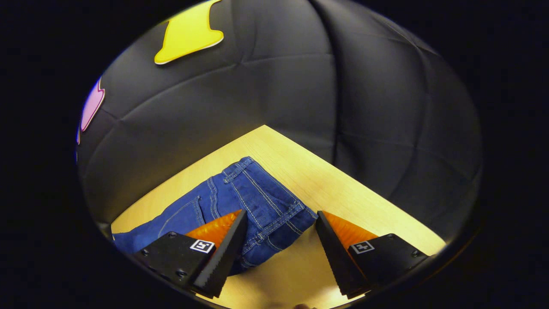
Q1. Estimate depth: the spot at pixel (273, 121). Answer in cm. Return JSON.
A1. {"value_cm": 35.8}

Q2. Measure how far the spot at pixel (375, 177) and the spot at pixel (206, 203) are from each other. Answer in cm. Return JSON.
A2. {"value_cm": 57.7}

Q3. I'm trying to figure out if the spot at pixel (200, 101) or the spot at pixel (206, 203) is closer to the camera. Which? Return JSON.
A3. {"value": "spot at pixel (206, 203)"}

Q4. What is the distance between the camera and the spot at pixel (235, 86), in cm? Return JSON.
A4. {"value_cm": 24.0}

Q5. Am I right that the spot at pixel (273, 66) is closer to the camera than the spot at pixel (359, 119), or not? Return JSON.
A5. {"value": true}

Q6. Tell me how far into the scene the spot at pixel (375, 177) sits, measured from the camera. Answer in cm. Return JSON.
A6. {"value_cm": 44.8}

